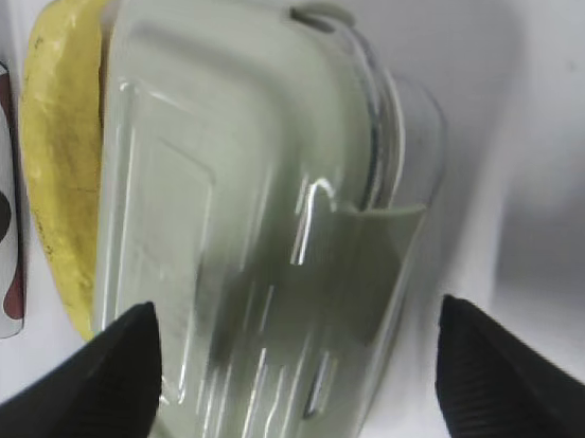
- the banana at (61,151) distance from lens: 275 mm
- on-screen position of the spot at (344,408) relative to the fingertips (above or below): Below
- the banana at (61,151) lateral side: Left
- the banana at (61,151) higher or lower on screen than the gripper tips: Higher
